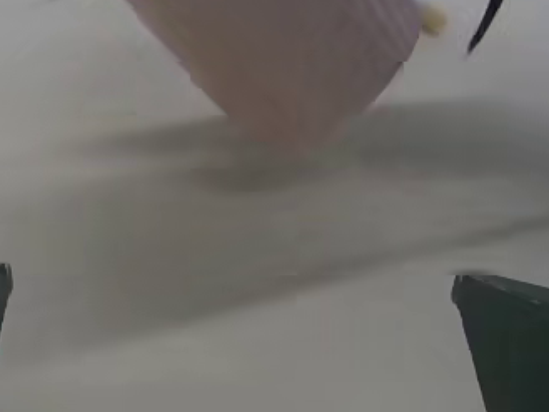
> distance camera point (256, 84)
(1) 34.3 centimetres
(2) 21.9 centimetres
2
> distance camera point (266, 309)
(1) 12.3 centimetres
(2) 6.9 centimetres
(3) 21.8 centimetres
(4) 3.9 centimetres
3
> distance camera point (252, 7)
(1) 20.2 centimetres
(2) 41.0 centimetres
1
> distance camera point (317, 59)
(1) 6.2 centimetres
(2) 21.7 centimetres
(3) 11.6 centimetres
2
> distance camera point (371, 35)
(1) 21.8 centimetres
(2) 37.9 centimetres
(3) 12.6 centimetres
1
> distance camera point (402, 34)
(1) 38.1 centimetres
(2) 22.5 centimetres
2
